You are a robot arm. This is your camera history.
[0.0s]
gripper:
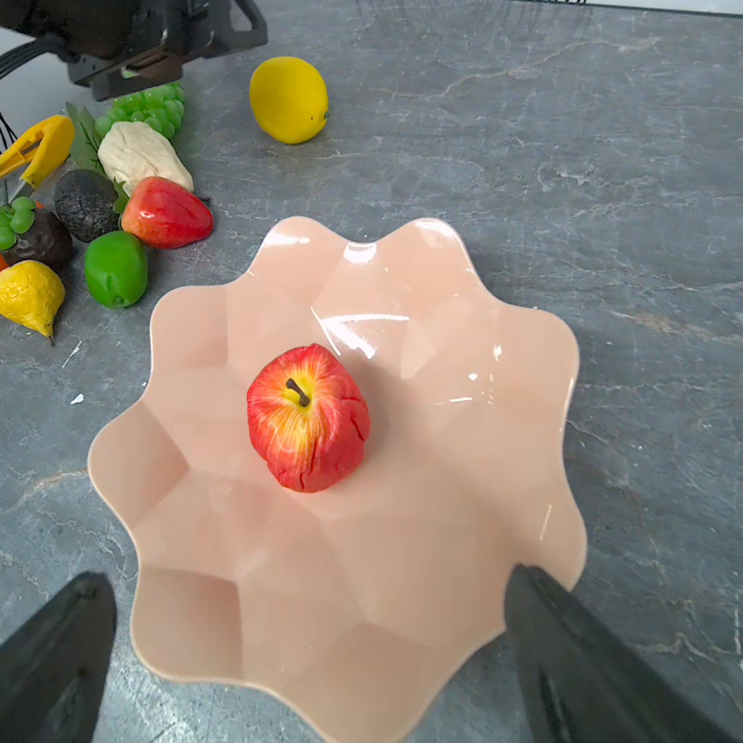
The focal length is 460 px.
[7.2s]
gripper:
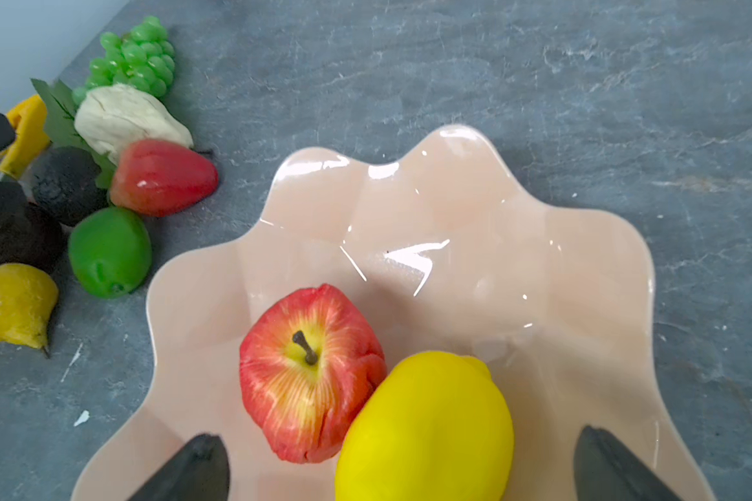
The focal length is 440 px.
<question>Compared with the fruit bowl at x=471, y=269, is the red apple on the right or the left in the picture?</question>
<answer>left</answer>
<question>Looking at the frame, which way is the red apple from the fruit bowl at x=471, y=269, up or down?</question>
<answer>down</answer>
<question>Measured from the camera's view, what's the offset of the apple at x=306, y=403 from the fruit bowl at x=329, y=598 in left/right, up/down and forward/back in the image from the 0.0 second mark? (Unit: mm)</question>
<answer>left: 12, up: 89, forward: 5</answer>
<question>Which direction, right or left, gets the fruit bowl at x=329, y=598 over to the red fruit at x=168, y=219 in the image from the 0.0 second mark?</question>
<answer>left</answer>
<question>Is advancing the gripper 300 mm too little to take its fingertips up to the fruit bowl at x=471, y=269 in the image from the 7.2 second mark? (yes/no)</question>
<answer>No</answer>
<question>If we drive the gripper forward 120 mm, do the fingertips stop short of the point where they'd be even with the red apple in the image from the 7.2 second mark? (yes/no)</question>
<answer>No</answer>
